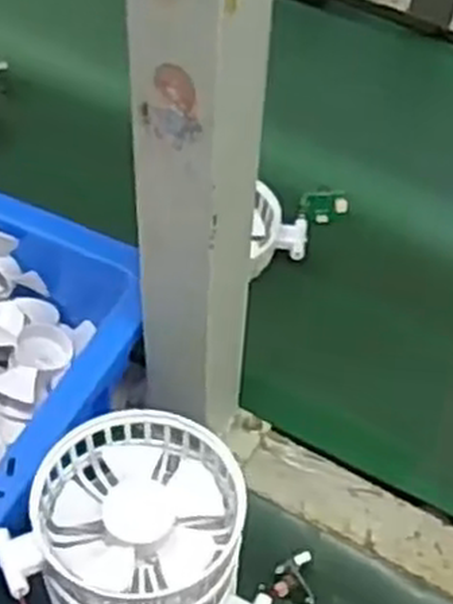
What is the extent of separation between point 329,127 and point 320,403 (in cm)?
29.1

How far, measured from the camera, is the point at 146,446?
1.413 ft

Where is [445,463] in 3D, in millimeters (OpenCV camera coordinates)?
(122, 90, 526)

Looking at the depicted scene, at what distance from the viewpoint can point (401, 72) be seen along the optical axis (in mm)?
775

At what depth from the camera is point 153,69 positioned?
1.142 ft

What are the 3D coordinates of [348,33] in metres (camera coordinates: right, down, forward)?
(0.098, -0.216, 0.792)

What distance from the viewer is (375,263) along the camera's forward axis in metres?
0.604

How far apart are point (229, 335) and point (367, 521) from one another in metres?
0.126

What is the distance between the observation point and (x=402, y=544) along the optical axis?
49.1cm

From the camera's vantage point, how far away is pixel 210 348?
1.484 feet

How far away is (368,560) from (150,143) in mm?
241

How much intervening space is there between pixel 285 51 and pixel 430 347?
12.85 inches

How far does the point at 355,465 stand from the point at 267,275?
13.6cm

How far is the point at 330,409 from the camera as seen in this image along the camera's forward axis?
543 mm

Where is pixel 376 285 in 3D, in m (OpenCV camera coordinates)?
(0.093, -0.010, 0.595)

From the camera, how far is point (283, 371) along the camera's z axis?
554 millimetres

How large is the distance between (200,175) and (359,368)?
229 millimetres

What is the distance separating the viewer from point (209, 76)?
1.105ft
